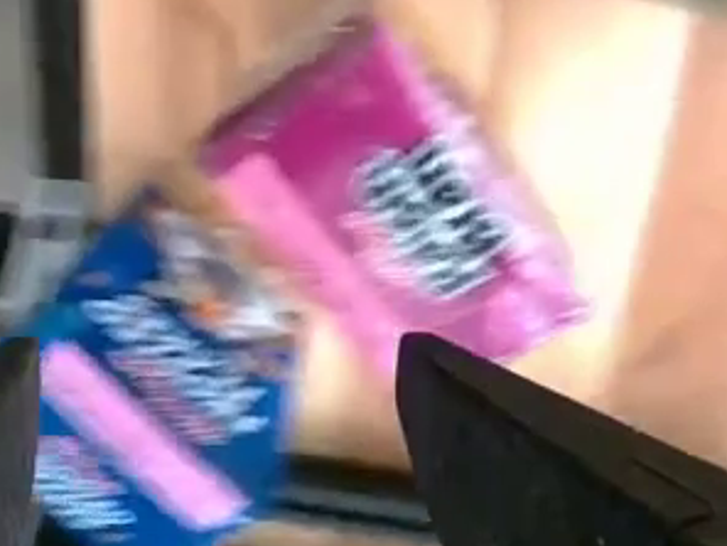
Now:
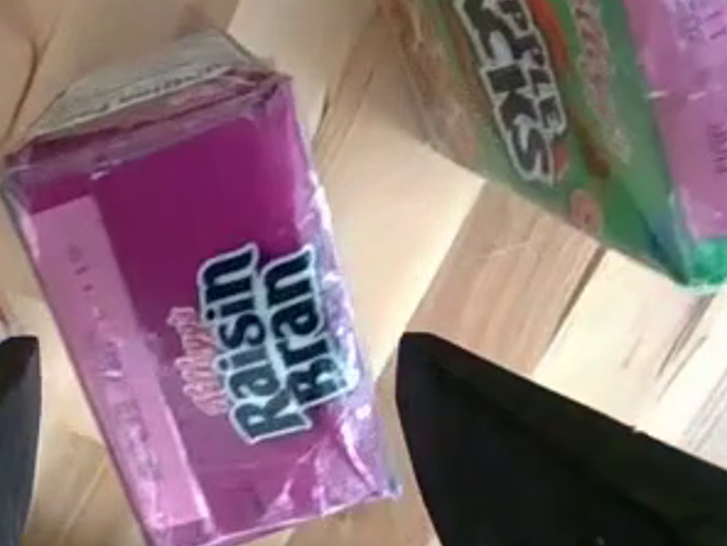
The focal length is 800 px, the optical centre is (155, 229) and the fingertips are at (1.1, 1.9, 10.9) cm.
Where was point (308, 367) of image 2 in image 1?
[471, 229]
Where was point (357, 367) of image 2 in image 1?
[519, 218]
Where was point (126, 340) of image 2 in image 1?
[319, 250]
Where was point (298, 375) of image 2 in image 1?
[463, 237]
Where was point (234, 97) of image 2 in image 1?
[344, 45]
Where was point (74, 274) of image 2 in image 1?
[265, 213]
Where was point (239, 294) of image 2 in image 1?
[397, 188]
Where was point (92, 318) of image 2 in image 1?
[289, 240]
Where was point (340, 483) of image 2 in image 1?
[540, 309]
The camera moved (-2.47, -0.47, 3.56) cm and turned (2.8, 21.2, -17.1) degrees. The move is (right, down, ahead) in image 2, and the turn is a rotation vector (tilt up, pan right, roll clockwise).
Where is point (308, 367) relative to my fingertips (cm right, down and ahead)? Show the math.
In image 1: (471, 229)
Lens distortion: small
Corrected for the turn = (471, 229) rotated by (-2.8, -21.2, 17.1) degrees = (146, 311)
Parallax in x = 146 - 308 = -162 px
Pixels from centre = 146 - 155 = -9 px
Depth = (focal length × move right - pixels from centre × move ahead) / parallax = (800 × (-2.47) - (-9) × 3.56) / (-162) = (-1976 - (-32.04)) / (-162) = -1943.96 / (-162) = 12.0 cm
Right of the camera = (x - centre x) × depth / focal length = (308 - 155) × 12.0 / 800 = 2.3 cm
Down from the camera = (y - centre y) × depth / focal length = (367 - 229) × 12.0 / 800 = 2.1 cm
From the fingertips = (right, down, depth) - fingertips = (2.3, 2.1, 12.0) - (1.1, 1.9, 10.9) = (1.2, 0.2, 1.1) cm
Between the fingers? maybe
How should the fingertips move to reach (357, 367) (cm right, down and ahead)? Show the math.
In image 1: (519, 218)
Lens distortion: small
Corrected for the turn = (519, 218) rotated by (-2.8, -21.2, 17.1) degrees = (188, 313)
Parallax in x = 188 - 357 = -169 px
Pixels from centre = 188 - 155 = 33 px
Depth = (focal length × move right - pixels from centre × move ahead) / parallax = (800 × (-2.47) - 33 × 3.56) / (-169) = (-1976 - 117.48) / (-169) = -2093.48 / (-169) = 12.4 cm
Right of the camera = (x - centre x) × depth / focal length = (357 - 155) × 12.4 / 800 = 3.1 cm
Down from the camera = (y - centre y) × depth / focal length = (367 - 229) × 12.4 / 800 = 2.1 cm
From the fingertips = (right, down, depth) - fingertips = (3.1, 2.1, 12.4) - (1.1, 1.9, 10.9) = (2.0, 0.2, 1.5) cm
Between the fingers? maybe
